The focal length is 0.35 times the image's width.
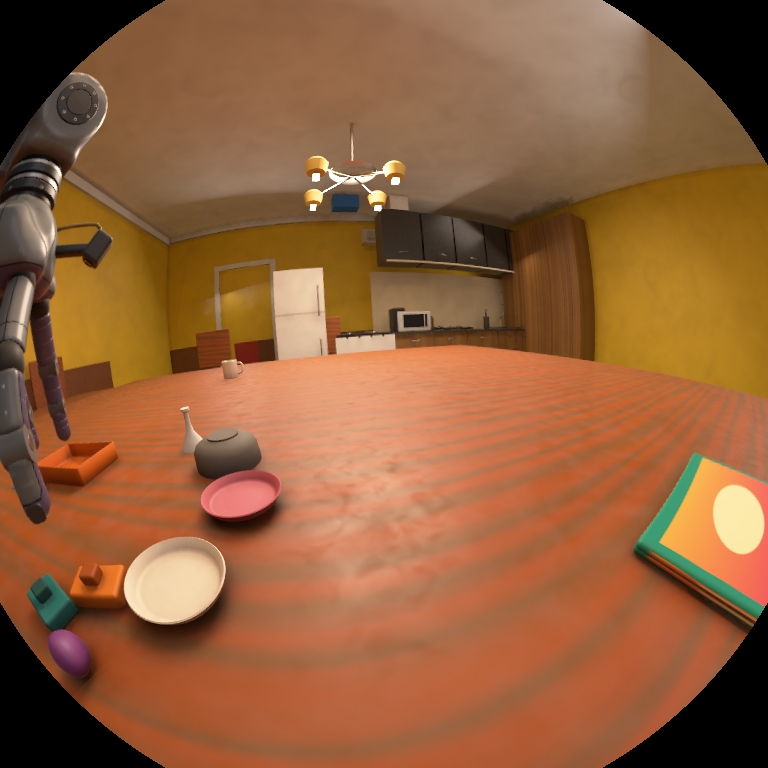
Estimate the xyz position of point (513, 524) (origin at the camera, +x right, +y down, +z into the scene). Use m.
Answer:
(0.122, 0.132, 0.206)

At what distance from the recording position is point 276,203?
304.4cm

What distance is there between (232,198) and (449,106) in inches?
113.75

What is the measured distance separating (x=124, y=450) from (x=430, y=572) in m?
0.61

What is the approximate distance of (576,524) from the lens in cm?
18.2

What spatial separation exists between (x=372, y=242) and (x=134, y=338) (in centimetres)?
389.2

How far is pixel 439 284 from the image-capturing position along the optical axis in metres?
4.14

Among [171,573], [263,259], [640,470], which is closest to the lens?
[171,573]

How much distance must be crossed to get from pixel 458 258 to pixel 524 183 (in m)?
1.58

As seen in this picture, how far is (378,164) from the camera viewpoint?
7.854 feet

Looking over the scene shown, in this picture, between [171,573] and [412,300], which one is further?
[412,300]

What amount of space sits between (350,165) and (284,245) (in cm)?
257.2

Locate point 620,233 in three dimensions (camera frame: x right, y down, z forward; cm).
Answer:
(321.7, -204.7, 217.3)

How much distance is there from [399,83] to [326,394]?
94.63 inches

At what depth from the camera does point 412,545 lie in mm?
200

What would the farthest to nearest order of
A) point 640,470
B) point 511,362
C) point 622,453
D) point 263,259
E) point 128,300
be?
point 263,259 → point 128,300 → point 511,362 → point 622,453 → point 640,470

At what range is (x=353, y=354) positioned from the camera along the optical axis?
2078 millimetres

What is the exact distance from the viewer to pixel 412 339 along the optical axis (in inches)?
138.34

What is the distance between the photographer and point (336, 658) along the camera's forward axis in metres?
0.10

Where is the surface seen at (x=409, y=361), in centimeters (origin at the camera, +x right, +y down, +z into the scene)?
(13.8, -12.2, 143.5)

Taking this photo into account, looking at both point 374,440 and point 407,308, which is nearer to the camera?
point 374,440

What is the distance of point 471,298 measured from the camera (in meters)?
4.35

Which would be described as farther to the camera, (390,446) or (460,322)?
(460,322)
